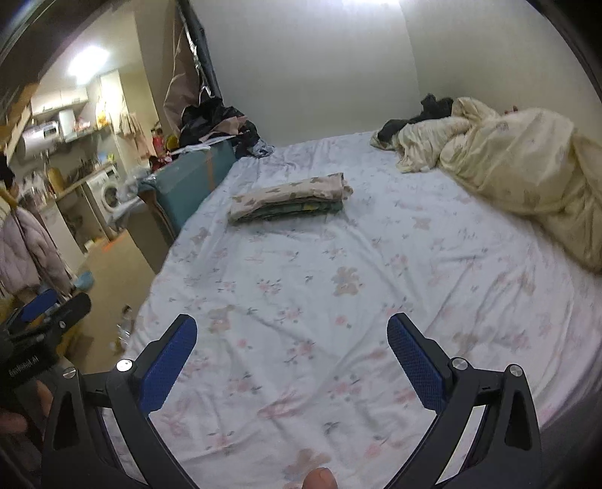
Operator: Please tell me the depth of pixel (97, 295) as seen from the camera. A rough figure will do.
Robot: 1.4 meters.
Operator: Please tell me the depth of pixel (247, 428) as seen from the camera. A rough figure will do.
Robot: 0.2 meters.
Operator: Please tell me the depth of pixel (465, 220) as seen from the camera. A rough figure will do.
Robot: 0.5 meters.
